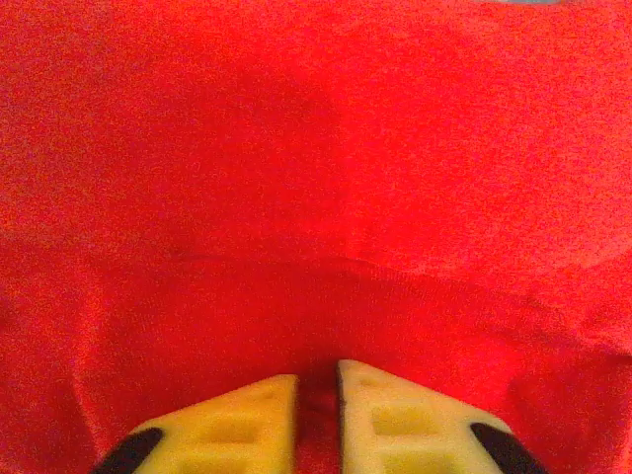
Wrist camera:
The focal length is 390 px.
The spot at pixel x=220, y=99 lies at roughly 82 mm from the camera.
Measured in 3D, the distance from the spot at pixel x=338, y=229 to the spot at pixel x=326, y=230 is 3 mm.
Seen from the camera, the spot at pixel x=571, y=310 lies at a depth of 95 mm.
